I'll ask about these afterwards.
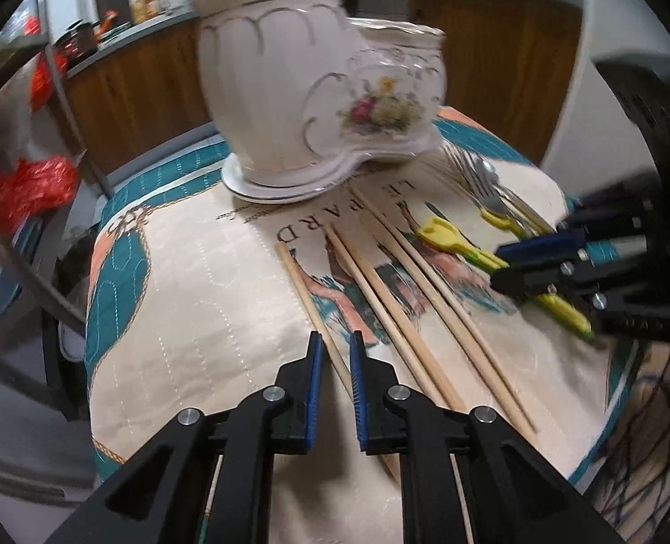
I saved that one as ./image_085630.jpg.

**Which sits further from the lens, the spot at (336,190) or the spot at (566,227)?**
The spot at (336,190)

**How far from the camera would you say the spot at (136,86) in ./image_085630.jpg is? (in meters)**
0.866 m

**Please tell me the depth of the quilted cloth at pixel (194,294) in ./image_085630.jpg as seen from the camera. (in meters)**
0.145 m

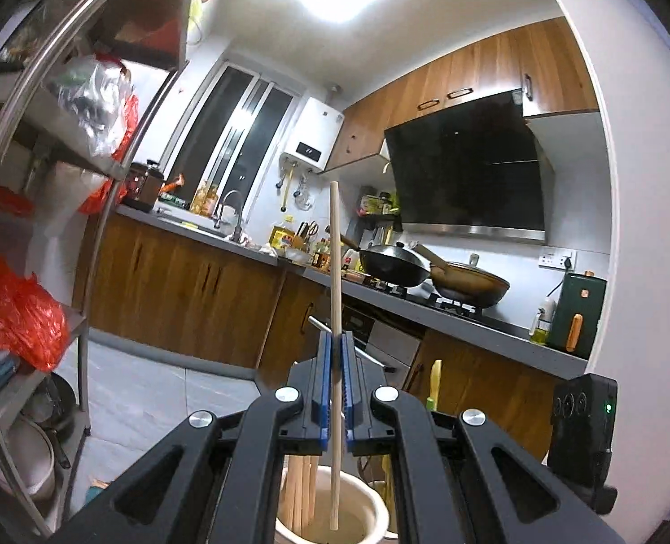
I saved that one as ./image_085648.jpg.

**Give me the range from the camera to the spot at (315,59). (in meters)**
1.770 m

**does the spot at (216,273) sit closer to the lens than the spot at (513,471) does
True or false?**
False

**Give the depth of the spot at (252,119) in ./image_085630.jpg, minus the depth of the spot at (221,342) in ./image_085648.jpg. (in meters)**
-1.330 m

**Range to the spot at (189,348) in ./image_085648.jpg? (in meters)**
1.363 m

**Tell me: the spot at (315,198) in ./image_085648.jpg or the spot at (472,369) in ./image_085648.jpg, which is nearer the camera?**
The spot at (472,369) in ./image_085648.jpg

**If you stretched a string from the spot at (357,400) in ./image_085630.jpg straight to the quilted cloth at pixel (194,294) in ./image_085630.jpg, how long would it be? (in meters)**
0.113 m

